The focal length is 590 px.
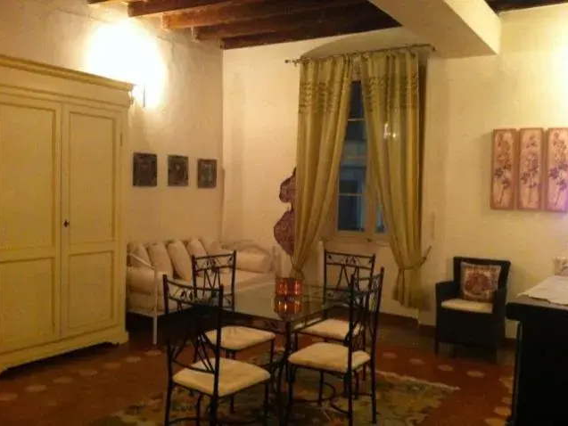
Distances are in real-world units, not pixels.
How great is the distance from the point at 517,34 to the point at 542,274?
209 centimetres

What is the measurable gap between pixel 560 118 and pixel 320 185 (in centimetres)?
230

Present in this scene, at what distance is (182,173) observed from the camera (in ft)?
20.8

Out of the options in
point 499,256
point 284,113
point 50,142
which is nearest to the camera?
point 50,142

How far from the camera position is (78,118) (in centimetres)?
467

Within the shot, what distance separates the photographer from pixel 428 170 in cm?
558

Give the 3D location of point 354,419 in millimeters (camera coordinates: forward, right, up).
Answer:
(3582, 426, -1248)

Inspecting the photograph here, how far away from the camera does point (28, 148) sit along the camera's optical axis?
433 centimetres

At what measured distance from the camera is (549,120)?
506cm

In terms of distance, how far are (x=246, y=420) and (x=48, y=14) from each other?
11.8 feet

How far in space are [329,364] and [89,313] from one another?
92.8 inches

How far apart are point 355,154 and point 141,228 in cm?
237

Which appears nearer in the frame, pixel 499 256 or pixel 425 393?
pixel 425 393

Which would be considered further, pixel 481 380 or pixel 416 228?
pixel 416 228

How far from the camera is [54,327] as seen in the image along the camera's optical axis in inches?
178

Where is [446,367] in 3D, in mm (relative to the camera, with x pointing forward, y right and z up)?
(4681, 1282, -1222)

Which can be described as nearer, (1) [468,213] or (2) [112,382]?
(2) [112,382]

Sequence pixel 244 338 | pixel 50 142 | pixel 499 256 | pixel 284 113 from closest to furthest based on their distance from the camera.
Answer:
1. pixel 244 338
2. pixel 50 142
3. pixel 499 256
4. pixel 284 113

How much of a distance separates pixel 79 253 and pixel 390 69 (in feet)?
10.8

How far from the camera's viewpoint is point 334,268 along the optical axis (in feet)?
20.8

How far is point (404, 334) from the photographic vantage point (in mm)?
5649

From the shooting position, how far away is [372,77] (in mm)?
5762

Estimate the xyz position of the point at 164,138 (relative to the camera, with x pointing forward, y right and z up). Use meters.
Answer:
(6.13, -1.24, 0.77)
